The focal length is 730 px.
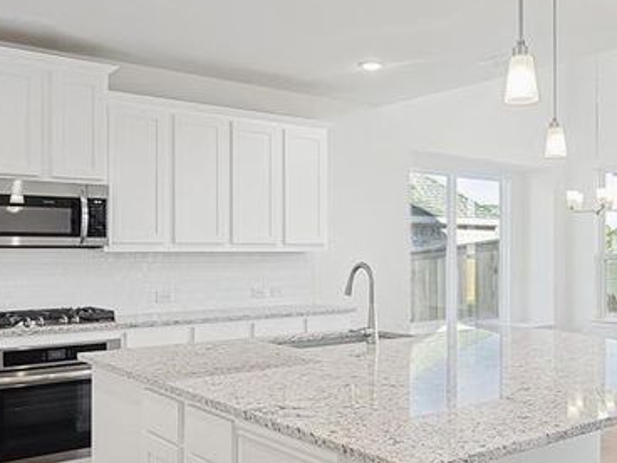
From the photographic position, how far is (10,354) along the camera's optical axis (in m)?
4.20

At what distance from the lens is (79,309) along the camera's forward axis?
494 cm

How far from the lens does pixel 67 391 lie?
437cm

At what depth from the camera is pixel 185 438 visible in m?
2.44

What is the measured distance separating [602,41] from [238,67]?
253 cm

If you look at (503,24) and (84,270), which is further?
(84,270)

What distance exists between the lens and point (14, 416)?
13.8 feet

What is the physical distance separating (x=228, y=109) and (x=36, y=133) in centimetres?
137

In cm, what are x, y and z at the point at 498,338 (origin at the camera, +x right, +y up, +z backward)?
(88, -49, -329)

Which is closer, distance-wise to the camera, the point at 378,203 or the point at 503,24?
the point at 503,24

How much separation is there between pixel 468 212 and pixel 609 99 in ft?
6.92

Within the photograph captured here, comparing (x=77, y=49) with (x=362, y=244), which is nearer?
(x=77, y=49)

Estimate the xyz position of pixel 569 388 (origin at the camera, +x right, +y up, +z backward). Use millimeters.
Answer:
(771, -462, -2081)

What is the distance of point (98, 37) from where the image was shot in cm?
472

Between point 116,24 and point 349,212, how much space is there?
266 cm

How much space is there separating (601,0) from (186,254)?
3314mm

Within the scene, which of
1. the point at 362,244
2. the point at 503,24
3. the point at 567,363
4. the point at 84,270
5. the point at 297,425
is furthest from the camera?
the point at 362,244

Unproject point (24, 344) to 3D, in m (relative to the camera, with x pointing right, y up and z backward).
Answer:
(-1.56, -0.63, -4.25)

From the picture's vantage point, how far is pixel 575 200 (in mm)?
6729

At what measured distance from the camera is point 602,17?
3.98 meters

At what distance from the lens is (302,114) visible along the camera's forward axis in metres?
6.23

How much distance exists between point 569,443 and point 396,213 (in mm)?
4493

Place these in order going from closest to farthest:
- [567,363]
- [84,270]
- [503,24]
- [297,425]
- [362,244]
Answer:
[297,425]
[567,363]
[503,24]
[84,270]
[362,244]
